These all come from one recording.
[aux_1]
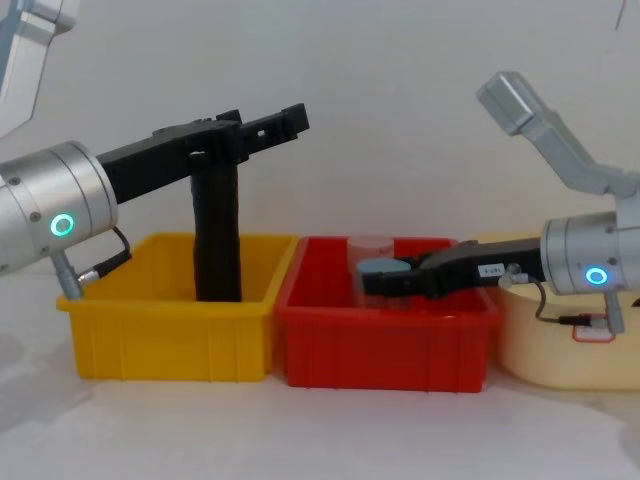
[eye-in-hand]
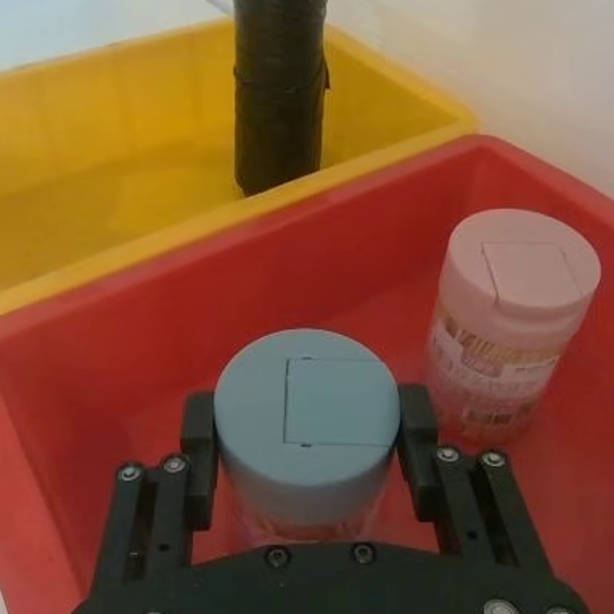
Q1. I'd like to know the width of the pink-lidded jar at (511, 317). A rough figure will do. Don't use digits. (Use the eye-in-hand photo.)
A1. Four centimetres

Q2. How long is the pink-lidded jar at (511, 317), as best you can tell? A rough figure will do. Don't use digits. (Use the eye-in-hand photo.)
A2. Eight centimetres

